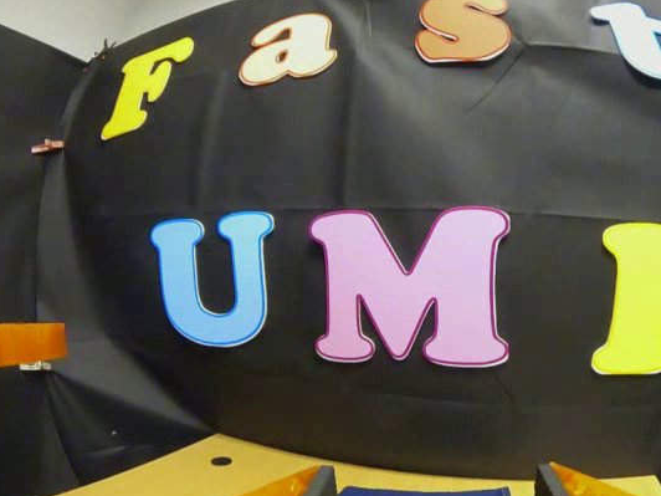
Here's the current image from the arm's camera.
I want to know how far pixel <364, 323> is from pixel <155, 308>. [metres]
0.577 m.

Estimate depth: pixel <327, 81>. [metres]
0.803 m.

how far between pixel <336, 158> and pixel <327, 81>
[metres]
0.212 m.

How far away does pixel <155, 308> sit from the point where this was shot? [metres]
0.967 m.

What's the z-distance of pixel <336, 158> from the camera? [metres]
0.779 m.

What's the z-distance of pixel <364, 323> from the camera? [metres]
0.733 m.

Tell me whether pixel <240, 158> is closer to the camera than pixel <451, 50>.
Nope.

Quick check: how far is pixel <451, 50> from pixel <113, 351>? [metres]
1.257 m.

